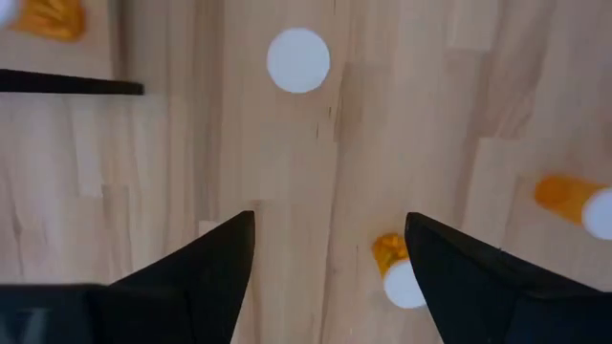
Input: If this photo were flipped vertically, which side of the bottle located at (48, 18) would the white cap located at (298, 52) appear on, left or right?
Output: right
Input: Wedging a spacer between the white cap located at (298, 52) and the bottle located at (48, 18), should it be placed just right or left of the white cap located at (298, 52) in the image?
Output: left
